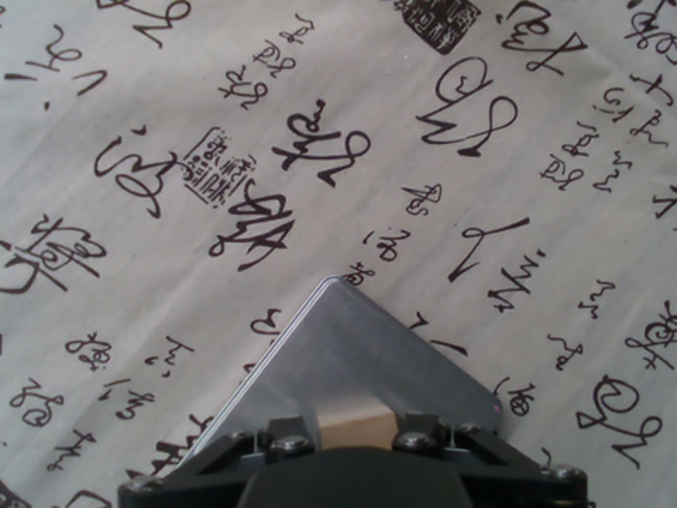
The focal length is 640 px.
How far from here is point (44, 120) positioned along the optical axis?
0.972ft

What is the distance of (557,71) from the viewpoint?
0.999 ft

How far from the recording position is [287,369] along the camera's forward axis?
28.5 centimetres

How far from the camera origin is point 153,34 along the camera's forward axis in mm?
305

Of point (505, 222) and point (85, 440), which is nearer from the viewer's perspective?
point (85, 440)

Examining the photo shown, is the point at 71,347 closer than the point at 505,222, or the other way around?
the point at 71,347

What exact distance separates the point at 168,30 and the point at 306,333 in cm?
15.7

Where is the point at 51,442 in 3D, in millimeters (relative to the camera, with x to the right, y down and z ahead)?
(-125, 82, 285)

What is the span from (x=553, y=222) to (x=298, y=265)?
5.04 inches

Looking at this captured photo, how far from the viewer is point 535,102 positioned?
0.315 meters

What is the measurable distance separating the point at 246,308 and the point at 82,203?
0.287ft

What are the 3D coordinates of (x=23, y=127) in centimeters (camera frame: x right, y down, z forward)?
(-14.2, -5.7, 29.5)

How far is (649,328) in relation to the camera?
12.24 inches

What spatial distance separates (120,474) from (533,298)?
0.206 m

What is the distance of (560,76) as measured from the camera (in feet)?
1.001

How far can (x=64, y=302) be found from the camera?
0.291 m

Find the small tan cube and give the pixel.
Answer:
(354, 422)
